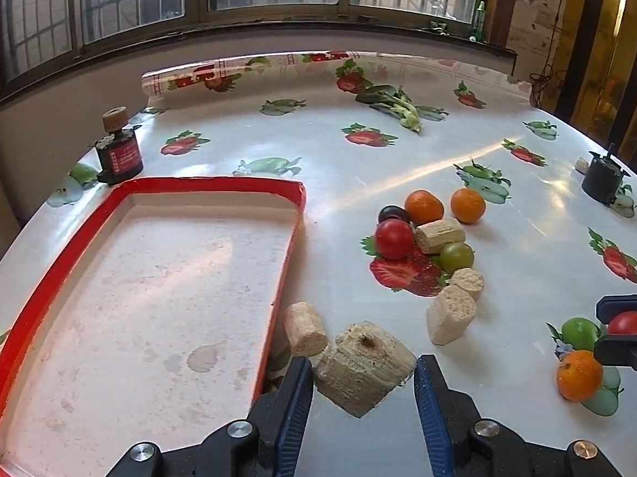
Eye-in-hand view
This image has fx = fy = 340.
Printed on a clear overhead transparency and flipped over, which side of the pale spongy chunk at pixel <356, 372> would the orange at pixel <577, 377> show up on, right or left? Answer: left
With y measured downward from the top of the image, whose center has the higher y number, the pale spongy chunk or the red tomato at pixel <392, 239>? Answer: the pale spongy chunk
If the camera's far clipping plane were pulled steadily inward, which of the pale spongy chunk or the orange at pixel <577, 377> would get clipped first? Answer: the orange
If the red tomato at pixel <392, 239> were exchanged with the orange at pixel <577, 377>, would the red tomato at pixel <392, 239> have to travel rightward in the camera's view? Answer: yes
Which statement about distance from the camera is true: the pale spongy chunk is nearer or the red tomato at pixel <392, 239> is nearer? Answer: the pale spongy chunk is nearer
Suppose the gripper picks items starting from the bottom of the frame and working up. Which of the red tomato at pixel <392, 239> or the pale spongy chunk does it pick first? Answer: the pale spongy chunk
